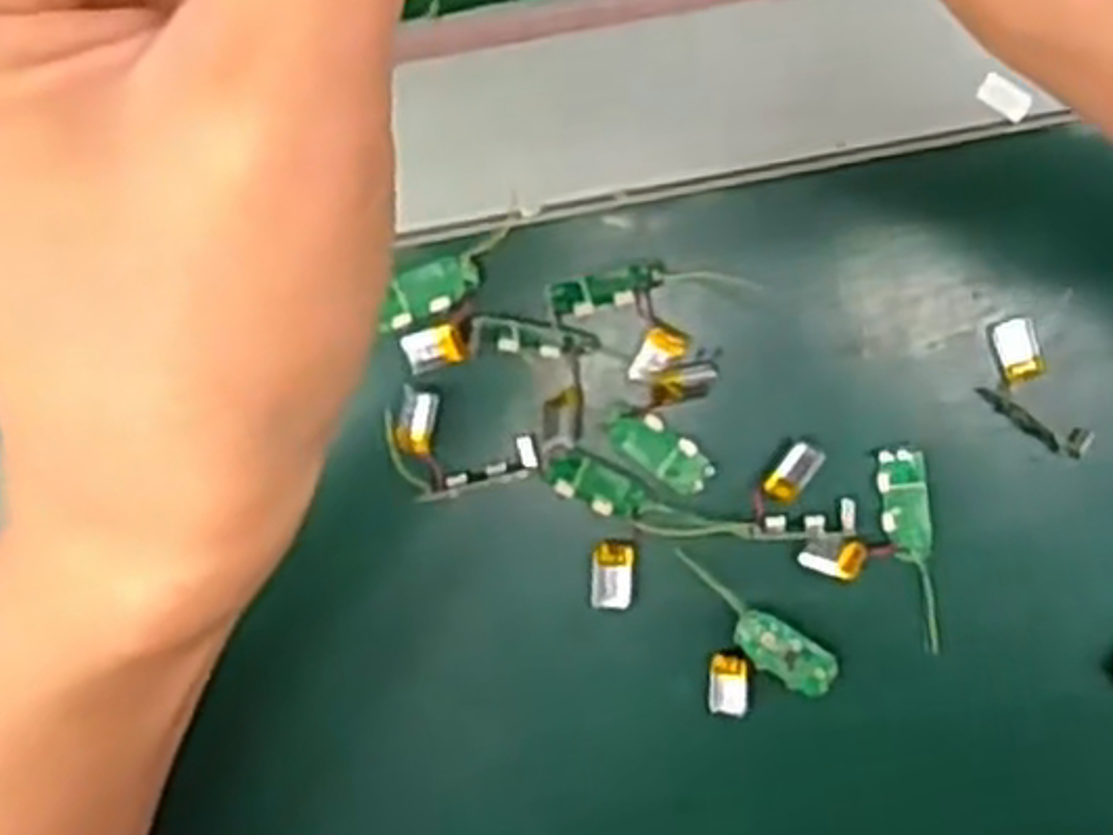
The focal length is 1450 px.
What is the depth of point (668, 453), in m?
0.348
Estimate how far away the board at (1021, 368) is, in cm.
35.4
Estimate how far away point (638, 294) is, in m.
0.344
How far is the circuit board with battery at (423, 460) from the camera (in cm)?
34.2
